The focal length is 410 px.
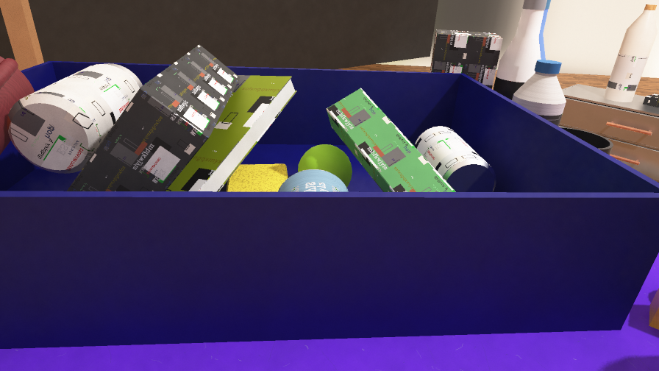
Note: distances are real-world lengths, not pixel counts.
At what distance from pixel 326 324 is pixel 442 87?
45.1 centimetres

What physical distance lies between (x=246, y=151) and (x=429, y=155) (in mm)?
224

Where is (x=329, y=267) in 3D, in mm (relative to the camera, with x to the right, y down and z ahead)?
(0, 55, 278)

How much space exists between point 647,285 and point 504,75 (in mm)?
357

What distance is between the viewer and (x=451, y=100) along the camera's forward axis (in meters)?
0.642

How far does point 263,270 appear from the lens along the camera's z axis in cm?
27.4

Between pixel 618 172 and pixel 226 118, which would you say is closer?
pixel 618 172

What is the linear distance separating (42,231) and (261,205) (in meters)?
0.132

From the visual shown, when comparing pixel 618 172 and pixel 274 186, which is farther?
pixel 274 186

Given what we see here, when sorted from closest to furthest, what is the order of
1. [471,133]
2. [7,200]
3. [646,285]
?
1. [7,200]
2. [646,285]
3. [471,133]

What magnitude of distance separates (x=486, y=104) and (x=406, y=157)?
19.9 cm

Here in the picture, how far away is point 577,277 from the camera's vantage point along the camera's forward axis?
30.0 centimetres

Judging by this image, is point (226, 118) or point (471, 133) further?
point (471, 133)

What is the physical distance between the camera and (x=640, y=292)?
372 millimetres

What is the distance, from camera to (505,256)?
28.6 centimetres

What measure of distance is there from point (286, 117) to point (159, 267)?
40.1 cm

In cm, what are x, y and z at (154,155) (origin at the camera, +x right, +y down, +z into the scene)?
(-13.8, -2.4, 32.6)

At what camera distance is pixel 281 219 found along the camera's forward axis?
258 mm

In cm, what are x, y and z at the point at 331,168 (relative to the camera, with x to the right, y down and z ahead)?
(0.2, -1.8, 46.0)

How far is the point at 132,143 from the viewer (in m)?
0.320

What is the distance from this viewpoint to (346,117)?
1.475 feet

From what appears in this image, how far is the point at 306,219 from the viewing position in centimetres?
25.9

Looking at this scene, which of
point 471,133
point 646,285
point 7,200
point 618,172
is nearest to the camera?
point 7,200
